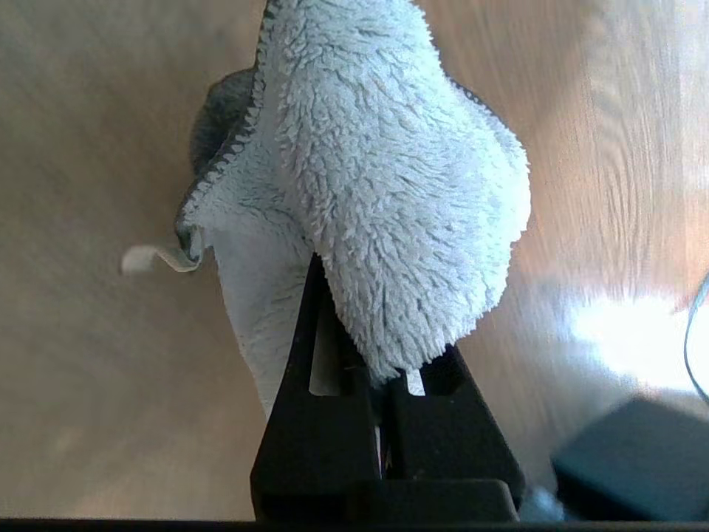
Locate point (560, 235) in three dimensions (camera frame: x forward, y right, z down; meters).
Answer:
(0.409, 0.169, -0.025)

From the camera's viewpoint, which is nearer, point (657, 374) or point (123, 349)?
point (123, 349)

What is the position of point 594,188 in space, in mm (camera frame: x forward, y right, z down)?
(411, 197, -64)

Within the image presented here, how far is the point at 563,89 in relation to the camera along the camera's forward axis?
356 millimetres

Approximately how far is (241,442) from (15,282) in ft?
0.50

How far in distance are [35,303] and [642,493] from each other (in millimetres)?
432

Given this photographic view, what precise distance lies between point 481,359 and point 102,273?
0.29 metres

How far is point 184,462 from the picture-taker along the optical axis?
26.5 centimetres

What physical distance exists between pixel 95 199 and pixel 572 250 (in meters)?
0.37

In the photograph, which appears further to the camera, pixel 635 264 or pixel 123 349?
pixel 635 264

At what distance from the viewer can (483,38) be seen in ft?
0.99

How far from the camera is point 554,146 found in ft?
1.21

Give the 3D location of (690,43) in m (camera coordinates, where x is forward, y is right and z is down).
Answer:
(0.427, 0.284, -0.188)

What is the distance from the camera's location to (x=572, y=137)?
0.38 m

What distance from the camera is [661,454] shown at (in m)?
0.42

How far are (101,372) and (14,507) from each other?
76 millimetres

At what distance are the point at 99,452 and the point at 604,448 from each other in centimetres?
41.1

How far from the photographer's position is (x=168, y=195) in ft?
0.74

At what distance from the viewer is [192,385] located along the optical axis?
25.9 cm

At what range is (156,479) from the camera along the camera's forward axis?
0.845ft

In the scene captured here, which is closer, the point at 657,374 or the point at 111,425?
the point at 111,425
